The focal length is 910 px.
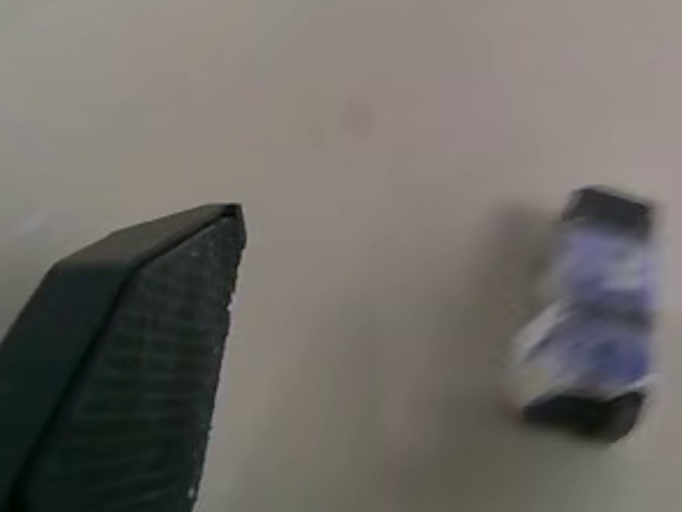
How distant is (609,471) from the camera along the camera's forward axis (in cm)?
12.6

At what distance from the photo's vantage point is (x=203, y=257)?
95 millimetres

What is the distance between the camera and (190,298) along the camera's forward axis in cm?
9.0

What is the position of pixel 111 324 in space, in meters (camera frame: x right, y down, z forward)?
(-0.017, 0.005, 0.074)

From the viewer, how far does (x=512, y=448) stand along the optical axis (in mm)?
129

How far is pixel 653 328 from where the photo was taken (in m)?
0.12

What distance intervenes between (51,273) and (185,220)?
0.067 feet

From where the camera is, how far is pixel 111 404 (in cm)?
7.3

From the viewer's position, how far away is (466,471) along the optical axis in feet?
0.42

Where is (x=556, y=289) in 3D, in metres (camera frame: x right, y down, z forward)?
(0.032, 0.005, 0.132)

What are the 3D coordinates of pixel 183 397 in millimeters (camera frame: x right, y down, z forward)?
(-14, 13, 88)

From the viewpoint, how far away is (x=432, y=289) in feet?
0.47

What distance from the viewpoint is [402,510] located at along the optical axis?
0.407ft
